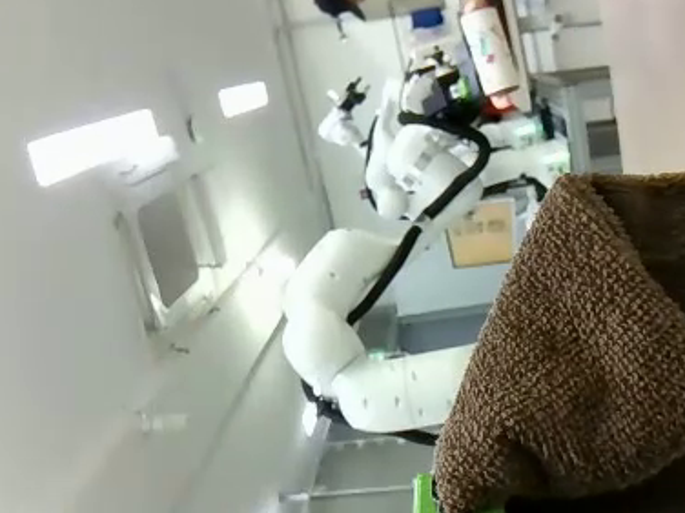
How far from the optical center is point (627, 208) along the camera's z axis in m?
0.124

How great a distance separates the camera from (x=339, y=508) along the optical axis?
3.978m

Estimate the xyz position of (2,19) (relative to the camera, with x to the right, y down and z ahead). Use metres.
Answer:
(-1.267, -0.925, 2.185)

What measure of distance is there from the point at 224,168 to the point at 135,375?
1.689 metres

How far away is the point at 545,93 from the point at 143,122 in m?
1.907

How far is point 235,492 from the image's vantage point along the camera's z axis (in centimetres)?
327.2

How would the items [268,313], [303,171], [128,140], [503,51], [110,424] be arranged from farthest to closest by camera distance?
[303,171], [268,313], [128,140], [110,424], [503,51]

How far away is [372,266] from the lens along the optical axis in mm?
1027

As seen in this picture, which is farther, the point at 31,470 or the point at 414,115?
the point at 31,470

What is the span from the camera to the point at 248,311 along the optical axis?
4008mm

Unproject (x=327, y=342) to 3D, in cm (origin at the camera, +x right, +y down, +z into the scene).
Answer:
(-2.3, 12.8, 98.0)

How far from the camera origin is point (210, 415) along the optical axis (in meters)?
3.245

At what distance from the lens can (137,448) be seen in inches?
102.04

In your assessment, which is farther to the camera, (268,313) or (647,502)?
(268,313)

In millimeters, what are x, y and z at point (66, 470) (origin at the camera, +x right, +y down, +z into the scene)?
(-983, 747, 2136)

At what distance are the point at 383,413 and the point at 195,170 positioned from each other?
2.926 meters

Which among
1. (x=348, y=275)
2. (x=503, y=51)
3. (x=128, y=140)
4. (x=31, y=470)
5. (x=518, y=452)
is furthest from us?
(x=128, y=140)

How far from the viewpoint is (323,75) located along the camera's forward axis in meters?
5.527

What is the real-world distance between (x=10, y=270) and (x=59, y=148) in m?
0.612

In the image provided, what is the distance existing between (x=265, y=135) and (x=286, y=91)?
88.7cm

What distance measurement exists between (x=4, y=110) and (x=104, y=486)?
1.459 metres

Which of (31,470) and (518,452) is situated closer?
(518,452)

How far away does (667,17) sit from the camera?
25.46 inches
